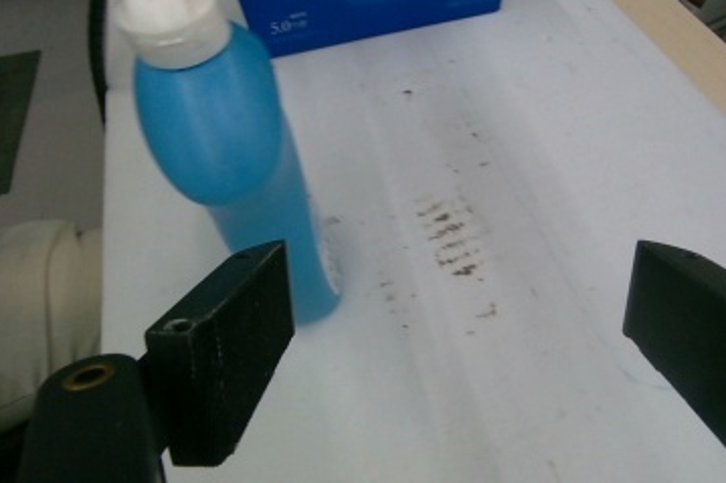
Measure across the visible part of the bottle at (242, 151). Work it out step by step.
Real size ≈ 4.6 cm
Edge pixels: (167, 175), (290, 136)
Apparent size = √((290 - 167)² + (175 - 136)²) = 129 px
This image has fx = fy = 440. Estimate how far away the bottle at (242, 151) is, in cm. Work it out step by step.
Distance from the camera = focal length · real size / apparent size = 440 · 4.6 / 129 = 15.7 cm
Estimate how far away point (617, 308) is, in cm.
28.6
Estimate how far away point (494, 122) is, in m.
0.370
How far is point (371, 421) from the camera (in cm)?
25.3
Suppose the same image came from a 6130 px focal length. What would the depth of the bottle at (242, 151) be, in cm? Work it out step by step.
Distance from the camera = focal length · real size / apparent size = 6130 · 4.6 / 129 = 218.6 cm
